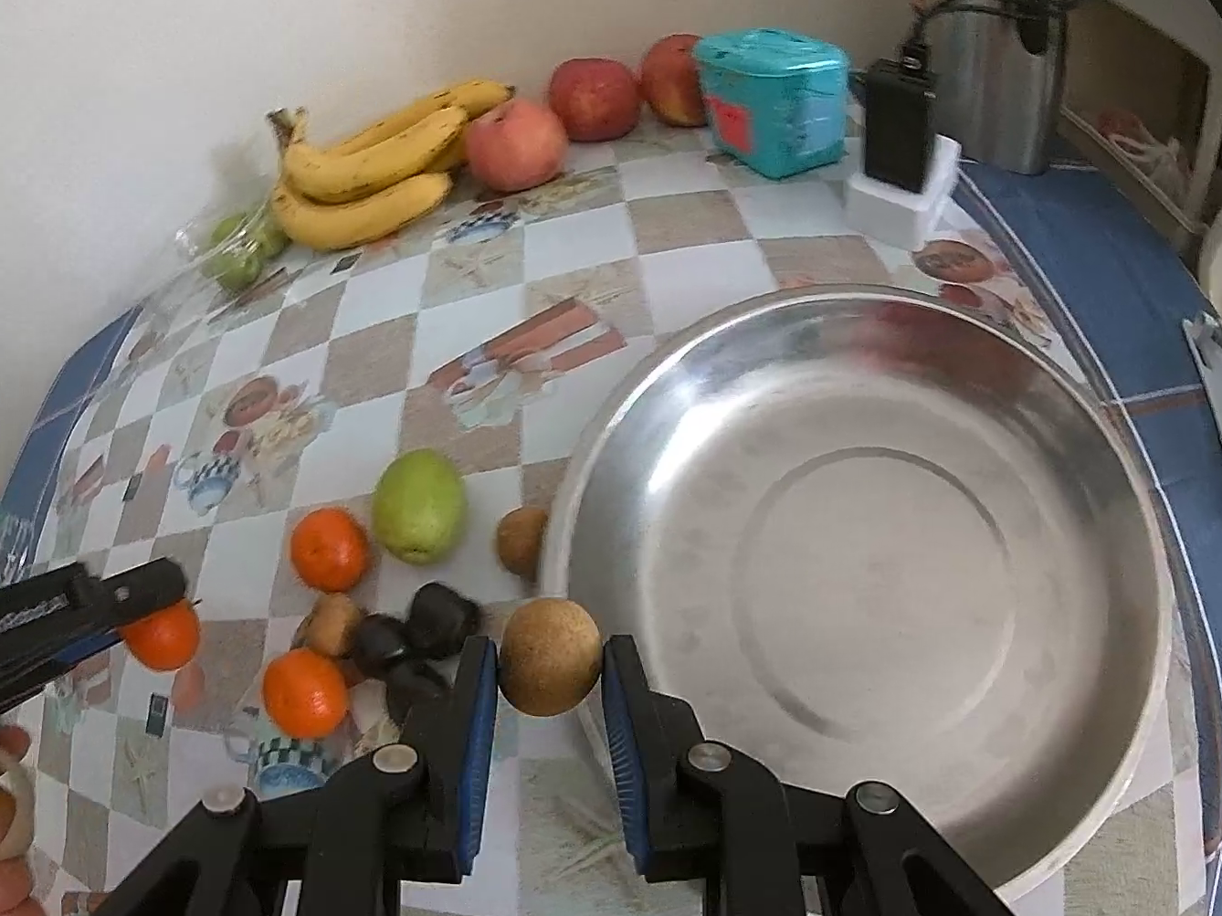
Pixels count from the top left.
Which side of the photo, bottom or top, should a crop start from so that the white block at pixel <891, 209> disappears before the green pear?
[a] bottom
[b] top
[b] top
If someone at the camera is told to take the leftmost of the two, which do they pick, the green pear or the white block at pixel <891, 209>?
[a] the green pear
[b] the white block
[a] the green pear
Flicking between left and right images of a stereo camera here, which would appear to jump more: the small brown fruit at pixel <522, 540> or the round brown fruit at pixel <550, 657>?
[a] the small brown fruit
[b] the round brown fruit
[b] the round brown fruit
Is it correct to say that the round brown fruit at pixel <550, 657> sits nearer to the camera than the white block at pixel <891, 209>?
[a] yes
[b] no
[a] yes
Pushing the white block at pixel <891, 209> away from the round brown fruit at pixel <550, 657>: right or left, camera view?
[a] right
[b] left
[a] right
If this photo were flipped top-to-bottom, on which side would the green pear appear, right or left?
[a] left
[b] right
[a] left
